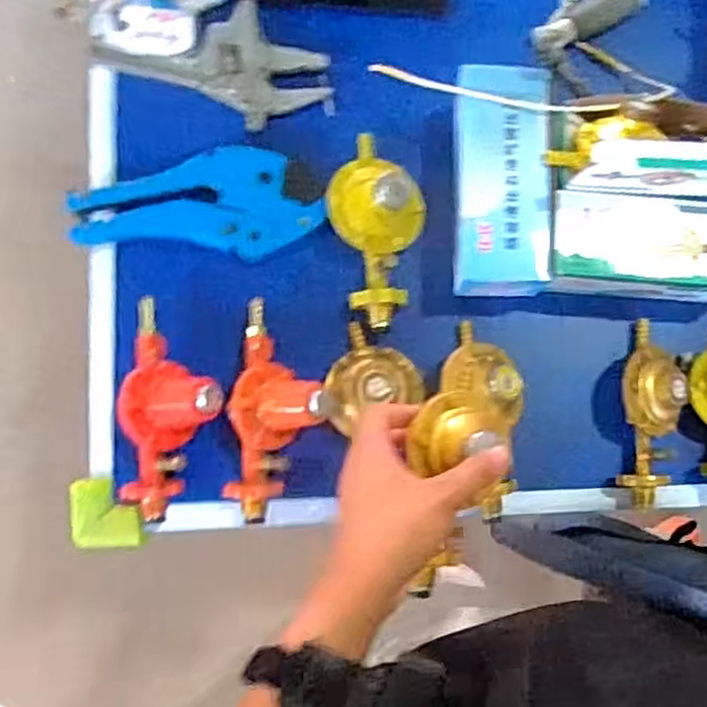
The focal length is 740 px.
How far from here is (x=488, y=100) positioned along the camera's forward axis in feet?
2.017

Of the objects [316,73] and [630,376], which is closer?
[630,376]

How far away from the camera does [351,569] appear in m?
0.422

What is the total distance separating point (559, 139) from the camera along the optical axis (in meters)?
0.625

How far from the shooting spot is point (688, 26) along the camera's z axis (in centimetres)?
68.3

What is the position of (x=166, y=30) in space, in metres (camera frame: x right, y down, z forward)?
(-0.153, -0.280, 0.696)

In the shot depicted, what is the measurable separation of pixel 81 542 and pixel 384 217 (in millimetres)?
370

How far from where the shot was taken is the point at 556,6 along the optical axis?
68.2cm

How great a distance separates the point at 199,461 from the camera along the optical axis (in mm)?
659

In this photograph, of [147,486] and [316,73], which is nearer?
[147,486]

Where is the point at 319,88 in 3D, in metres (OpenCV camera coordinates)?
(-0.023, -0.240, 0.696)

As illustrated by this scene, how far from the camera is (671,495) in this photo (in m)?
0.665

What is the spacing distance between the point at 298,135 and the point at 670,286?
1.183ft

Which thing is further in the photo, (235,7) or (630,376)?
(235,7)

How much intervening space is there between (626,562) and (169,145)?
570mm

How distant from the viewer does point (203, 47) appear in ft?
2.302

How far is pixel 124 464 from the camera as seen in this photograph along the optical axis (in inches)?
25.97

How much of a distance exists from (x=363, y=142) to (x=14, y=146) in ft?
3.764

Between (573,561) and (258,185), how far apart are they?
1.556ft

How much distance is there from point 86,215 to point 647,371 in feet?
1.634

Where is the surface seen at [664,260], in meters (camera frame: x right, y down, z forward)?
(0.276, -0.082, 0.611)
